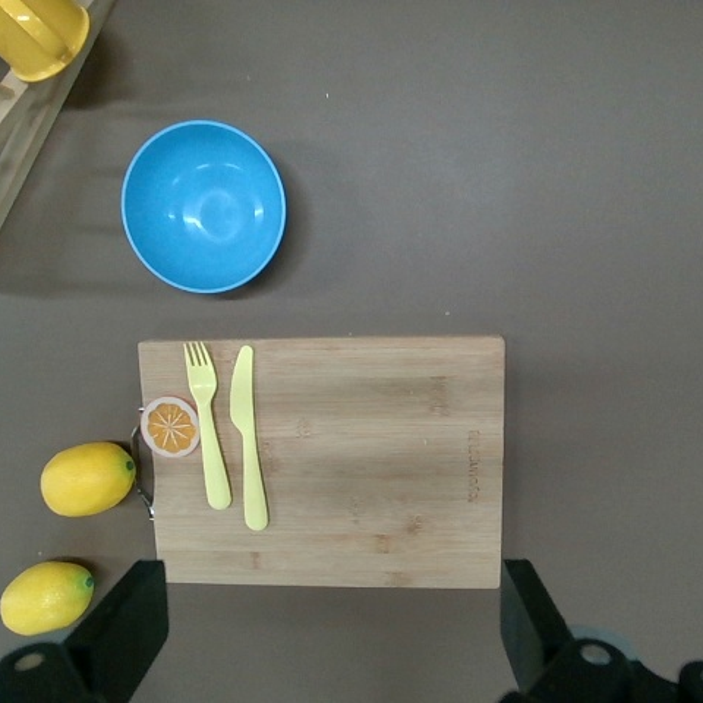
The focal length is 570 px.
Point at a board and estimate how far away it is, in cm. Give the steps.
Pixel: (366, 462)
Edge pixels: (153, 462), (503, 462)
Size in the image = 503 - 153 = 350 px
Real size ≈ 32.6 cm
Distance from the camera = focal length * real size / size in the image = 570 * 32.6 / 350 = 53.1 cm
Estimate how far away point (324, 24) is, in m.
0.48
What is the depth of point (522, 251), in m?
0.50
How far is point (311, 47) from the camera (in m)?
0.48
